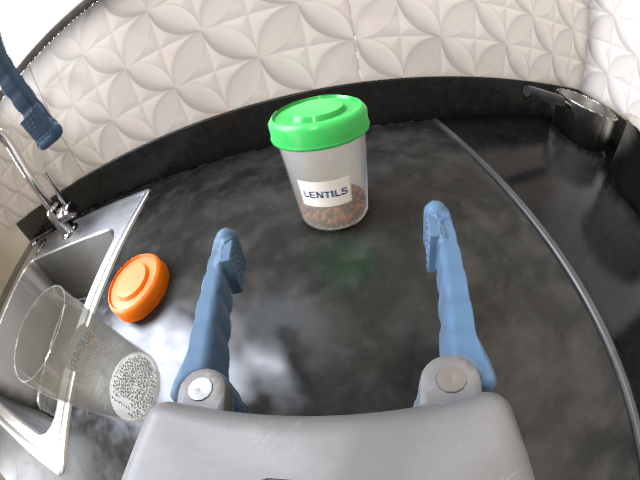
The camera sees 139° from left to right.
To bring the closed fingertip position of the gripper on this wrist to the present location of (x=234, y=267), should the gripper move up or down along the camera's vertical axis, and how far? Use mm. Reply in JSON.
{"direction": "down", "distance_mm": 20}

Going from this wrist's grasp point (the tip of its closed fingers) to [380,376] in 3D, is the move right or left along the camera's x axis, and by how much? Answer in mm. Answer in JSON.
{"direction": "right", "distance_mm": 37}

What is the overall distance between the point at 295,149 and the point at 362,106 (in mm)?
68

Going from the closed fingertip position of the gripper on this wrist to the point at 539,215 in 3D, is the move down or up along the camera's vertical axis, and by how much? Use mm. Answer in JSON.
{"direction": "up", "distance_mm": 25}

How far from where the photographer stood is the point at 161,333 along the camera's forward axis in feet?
0.72

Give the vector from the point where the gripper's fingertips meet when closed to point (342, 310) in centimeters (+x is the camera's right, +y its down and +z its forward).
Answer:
(1.2, 6.2, 3.5)

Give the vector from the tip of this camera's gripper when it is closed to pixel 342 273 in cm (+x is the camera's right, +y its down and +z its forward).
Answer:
(1.3, 3.4, 6.1)

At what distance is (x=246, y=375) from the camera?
0.18 m

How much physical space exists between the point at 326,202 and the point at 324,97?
0.11 meters

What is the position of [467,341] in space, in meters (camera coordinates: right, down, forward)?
(0.048, 0.033, 0.072)

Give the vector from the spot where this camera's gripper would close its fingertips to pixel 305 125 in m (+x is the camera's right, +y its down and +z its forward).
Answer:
(-0.018, -0.086, 0.018)

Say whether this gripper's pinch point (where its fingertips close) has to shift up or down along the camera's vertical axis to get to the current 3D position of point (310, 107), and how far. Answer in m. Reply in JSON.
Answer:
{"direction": "up", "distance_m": 0.112}

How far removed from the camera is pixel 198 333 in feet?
0.32

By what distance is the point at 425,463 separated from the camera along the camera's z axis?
0.117ft

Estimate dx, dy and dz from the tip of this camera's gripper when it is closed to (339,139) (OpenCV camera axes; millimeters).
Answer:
(8, -73, 16)

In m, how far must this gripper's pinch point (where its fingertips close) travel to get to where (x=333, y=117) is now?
0.10

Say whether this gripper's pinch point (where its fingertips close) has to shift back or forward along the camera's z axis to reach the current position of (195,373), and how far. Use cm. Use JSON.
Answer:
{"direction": "back", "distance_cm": 10.2}

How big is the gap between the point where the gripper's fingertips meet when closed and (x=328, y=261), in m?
0.08

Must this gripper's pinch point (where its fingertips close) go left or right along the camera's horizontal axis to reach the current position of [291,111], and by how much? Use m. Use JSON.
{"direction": "left", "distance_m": 0.032}

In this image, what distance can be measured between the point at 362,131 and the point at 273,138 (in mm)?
75
